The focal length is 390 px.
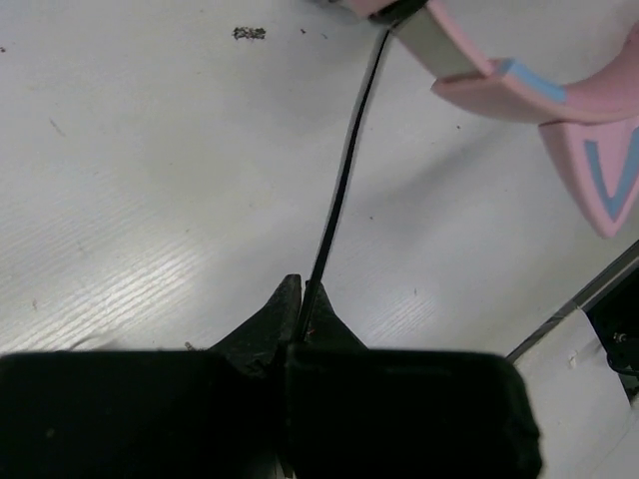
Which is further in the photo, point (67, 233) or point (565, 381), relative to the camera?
point (565, 381)

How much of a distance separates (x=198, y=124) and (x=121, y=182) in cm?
7.7

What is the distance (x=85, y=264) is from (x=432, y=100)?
342 millimetres

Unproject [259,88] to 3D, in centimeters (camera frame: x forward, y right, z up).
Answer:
(34.0, -5.3, 13.5)

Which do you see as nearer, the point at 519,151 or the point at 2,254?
the point at 2,254

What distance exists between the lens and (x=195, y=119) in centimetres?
32.3

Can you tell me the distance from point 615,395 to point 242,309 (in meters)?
0.405

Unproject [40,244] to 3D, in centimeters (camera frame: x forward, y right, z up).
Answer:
(28.7, -20.6, -0.1)

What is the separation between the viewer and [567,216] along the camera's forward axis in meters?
0.420

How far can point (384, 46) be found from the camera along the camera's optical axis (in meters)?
0.376

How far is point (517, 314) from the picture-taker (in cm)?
39.4

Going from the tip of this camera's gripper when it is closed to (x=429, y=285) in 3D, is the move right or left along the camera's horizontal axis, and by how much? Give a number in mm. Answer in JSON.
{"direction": "right", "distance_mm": 110}

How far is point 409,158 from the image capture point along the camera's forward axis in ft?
1.227

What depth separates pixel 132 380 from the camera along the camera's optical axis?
32 millimetres

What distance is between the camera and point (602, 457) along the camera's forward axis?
407 mm

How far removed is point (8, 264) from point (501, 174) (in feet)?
1.437

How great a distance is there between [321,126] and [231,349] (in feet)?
0.991

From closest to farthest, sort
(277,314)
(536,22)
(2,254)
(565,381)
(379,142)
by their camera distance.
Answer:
1. (277,314)
2. (2,254)
3. (379,142)
4. (565,381)
5. (536,22)

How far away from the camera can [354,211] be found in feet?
1.164

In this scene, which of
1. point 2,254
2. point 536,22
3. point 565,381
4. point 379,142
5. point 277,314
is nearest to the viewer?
point 277,314

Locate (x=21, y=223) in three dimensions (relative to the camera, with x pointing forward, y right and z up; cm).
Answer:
(28.4, -21.9, 1.5)

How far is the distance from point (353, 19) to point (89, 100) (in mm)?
244

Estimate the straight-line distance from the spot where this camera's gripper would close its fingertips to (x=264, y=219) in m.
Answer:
0.191

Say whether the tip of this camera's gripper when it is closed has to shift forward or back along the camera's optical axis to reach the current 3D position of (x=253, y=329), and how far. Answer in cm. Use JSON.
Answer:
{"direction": "back", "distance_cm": 5.7}

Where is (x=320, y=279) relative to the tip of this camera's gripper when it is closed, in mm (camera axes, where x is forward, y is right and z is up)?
(188, 7, -15)

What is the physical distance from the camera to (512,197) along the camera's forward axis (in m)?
0.402

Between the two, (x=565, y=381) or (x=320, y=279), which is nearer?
(x=320, y=279)
